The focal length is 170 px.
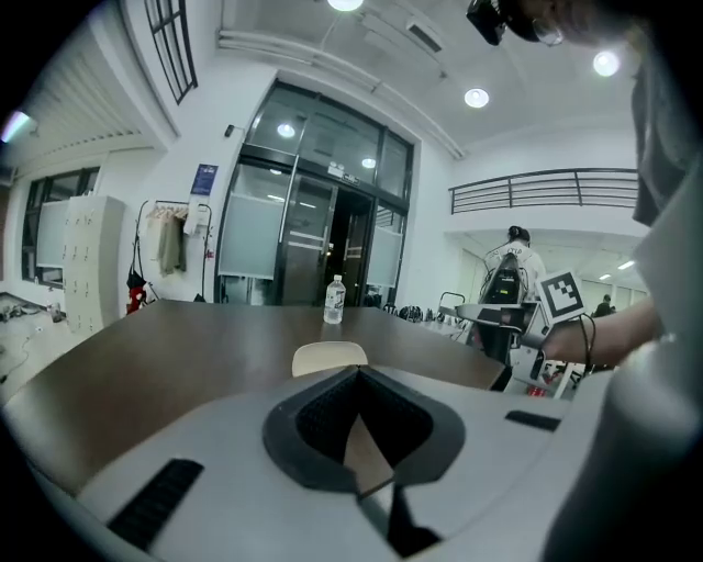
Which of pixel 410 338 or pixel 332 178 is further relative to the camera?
pixel 332 178

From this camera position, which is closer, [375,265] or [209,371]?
[209,371]

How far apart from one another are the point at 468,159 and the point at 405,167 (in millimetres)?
1926

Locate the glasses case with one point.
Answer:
(326, 357)

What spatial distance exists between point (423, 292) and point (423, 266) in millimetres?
597

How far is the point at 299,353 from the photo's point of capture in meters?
0.31

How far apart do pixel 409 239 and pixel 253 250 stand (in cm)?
301.2

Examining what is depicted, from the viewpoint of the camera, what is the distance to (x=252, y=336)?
431 millimetres

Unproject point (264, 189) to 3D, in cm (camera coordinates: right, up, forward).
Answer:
(-148.1, 153.9, 230.3)

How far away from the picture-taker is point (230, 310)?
1.924 ft

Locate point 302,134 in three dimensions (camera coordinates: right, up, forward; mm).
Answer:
(-977, 2783, 2405)

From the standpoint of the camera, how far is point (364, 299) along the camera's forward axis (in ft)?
10.97

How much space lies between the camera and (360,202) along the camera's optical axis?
10.562 ft

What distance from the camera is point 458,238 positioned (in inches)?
160.33

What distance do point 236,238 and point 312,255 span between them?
1259mm

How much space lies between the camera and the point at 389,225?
11.482ft

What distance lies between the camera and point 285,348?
411mm
